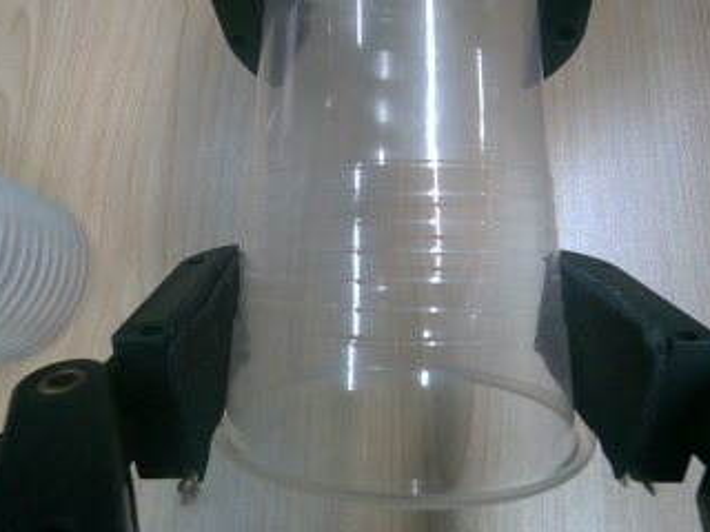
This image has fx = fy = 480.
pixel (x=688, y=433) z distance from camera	2.7 inches.
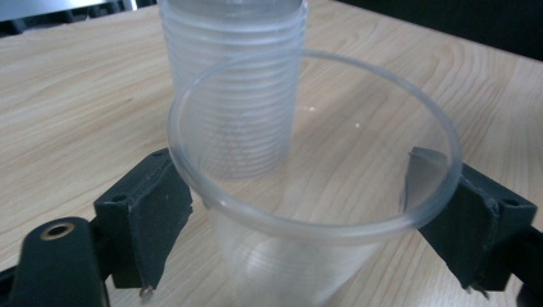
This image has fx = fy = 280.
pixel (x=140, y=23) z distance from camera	13.5 inches.
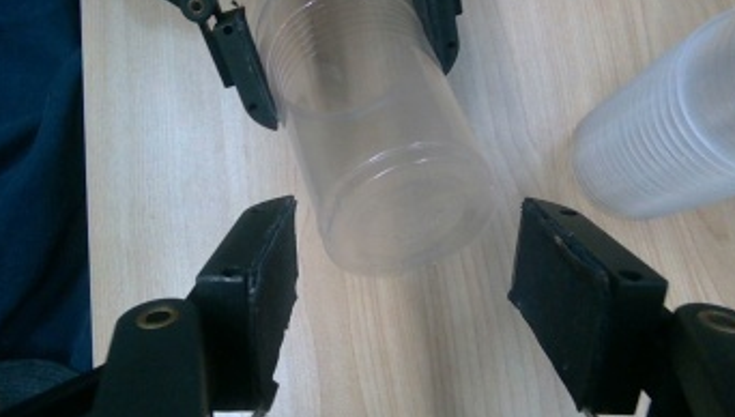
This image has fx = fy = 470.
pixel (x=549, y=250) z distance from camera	3.5 inches.
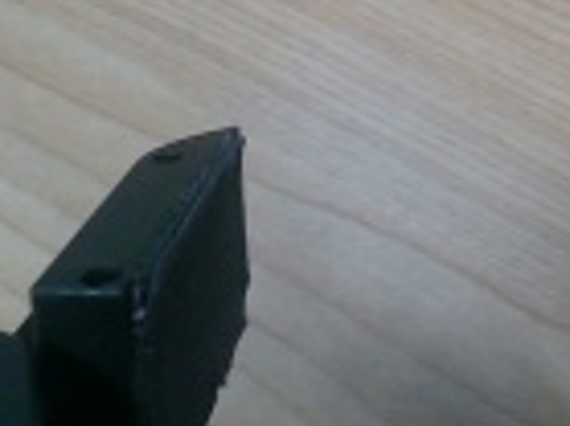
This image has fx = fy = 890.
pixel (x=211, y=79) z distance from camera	6.2 inches.
